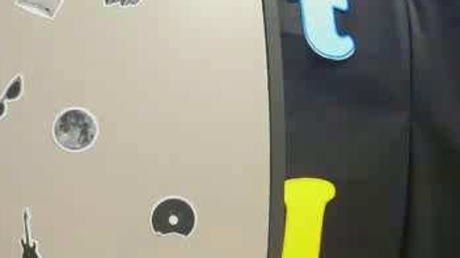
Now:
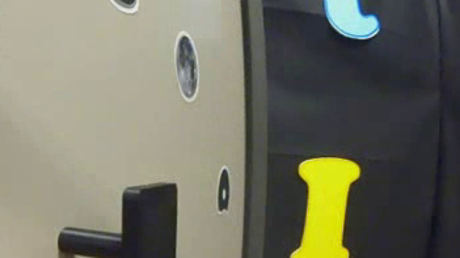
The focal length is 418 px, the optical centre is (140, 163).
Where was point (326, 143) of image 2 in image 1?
[304, 163]
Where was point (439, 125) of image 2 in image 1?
[409, 143]
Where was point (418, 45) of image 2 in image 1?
[389, 65]
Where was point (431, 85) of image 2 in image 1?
[402, 105]
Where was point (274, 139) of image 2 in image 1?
hidden
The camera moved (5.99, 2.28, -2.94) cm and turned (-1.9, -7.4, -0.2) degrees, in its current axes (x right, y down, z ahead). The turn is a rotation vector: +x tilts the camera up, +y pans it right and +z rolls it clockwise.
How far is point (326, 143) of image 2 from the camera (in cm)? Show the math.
Match in image 1: (304, 163)
Lens distortion: too large to triangulate
Depth ≈ 85.0 cm
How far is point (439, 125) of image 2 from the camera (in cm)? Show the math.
Match in image 1: (409, 143)
Lens distortion: too large to triangulate
Depth ≈ 83.8 cm
